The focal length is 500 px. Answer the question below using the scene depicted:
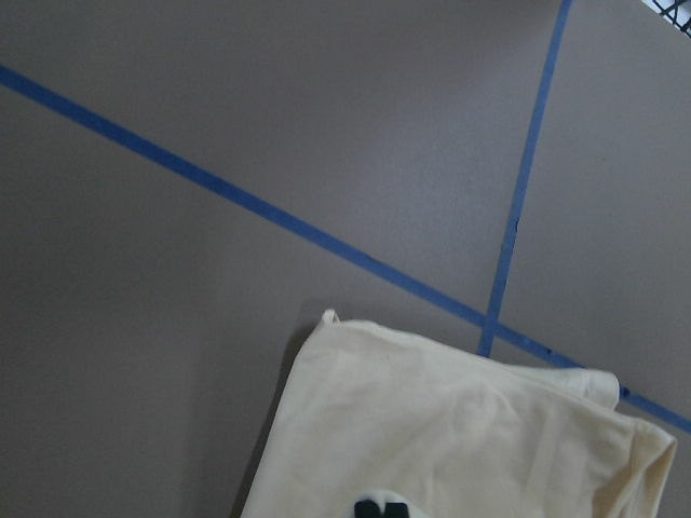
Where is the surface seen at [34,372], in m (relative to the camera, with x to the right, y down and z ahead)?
(-0.153, 0.054, 0.245)

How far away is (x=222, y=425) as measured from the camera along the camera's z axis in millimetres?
270

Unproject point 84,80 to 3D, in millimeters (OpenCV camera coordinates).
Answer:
(-151, -105, 289)

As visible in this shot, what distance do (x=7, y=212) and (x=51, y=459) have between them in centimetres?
12.6

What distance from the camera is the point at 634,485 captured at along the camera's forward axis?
1.062 ft

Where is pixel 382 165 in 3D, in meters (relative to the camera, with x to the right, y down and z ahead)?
(0.025, -0.067, 0.348)

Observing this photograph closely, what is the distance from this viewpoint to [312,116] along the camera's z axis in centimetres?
33.9

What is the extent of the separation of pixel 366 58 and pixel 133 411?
0.280 meters

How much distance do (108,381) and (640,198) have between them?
0.437 meters

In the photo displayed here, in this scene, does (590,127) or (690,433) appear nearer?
(690,433)

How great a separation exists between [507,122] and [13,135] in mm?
339

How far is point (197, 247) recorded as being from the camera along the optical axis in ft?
0.947

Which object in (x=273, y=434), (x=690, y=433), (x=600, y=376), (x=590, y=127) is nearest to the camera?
(x=273, y=434)

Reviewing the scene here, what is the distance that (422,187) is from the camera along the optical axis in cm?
35.5

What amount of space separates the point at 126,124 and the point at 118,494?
200 millimetres

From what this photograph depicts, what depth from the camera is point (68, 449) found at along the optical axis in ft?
0.796

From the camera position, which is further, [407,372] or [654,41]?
[654,41]

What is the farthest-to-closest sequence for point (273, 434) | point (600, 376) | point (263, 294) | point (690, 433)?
point (690, 433) → point (600, 376) → point (263, 294) → point (273, 434)

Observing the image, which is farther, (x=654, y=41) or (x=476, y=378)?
(x=654, y=41)

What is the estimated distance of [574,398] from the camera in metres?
0.322

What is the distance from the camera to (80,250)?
0.266 metres

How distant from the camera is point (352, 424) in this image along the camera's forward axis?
28.2 cm

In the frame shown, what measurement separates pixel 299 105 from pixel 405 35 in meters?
0.115
